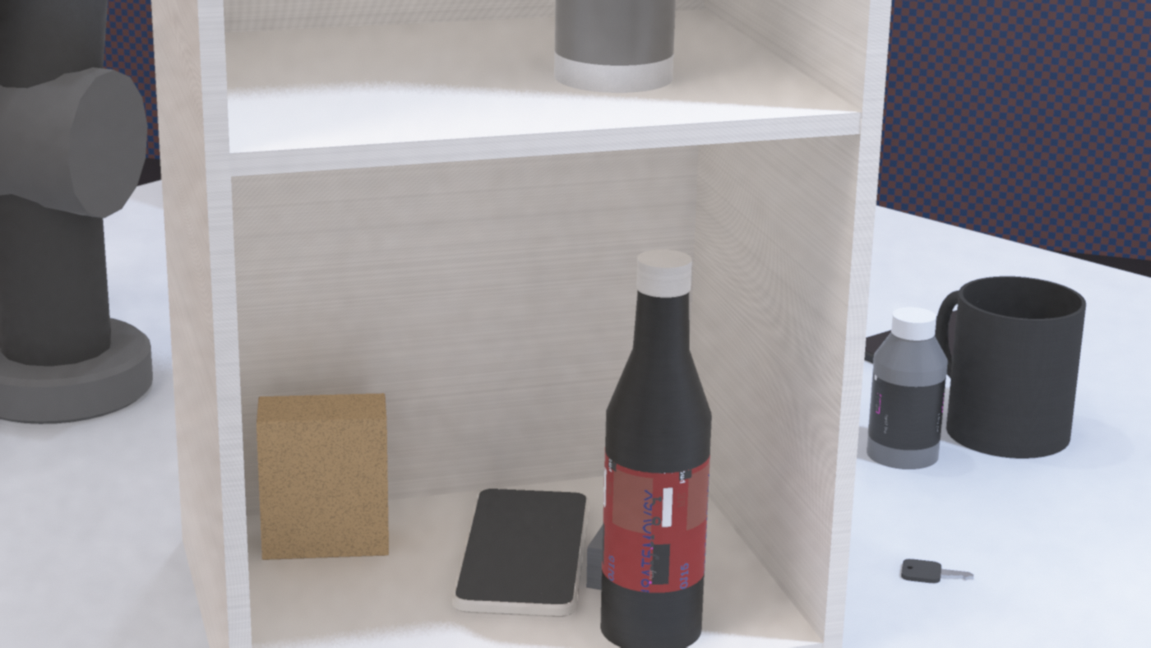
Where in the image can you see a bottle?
[908, 393]

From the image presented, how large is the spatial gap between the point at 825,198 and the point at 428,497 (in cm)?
37.7

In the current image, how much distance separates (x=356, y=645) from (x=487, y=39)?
0.363 m

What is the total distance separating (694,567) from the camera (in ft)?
3.869

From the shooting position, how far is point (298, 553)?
1.285 m

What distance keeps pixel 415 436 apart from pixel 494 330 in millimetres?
87

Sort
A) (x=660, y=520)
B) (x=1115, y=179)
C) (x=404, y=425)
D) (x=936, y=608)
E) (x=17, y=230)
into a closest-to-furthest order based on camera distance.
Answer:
(x=660, y=520)
(x=936, y=608)
(x=404, y=425)
(x=17, y=230)
(x=1115, y=179)

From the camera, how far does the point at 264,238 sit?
1.275 metres

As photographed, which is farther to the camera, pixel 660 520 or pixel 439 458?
pixel 439 458

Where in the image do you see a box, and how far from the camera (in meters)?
[323,475], 1.267 meters

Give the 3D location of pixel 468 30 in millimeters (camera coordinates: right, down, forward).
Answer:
(-64, -176, 1238)

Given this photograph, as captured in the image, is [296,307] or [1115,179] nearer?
[296,307]

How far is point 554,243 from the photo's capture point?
4.372 feet

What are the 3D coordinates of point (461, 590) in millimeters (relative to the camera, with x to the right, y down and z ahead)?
(-68, 160, 1236)

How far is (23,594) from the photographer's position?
49.70 inches

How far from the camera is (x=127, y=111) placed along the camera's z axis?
1.483 metres

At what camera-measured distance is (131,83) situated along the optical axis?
1.483 m

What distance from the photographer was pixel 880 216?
1974 millimetres

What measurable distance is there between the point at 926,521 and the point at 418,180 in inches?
16.12
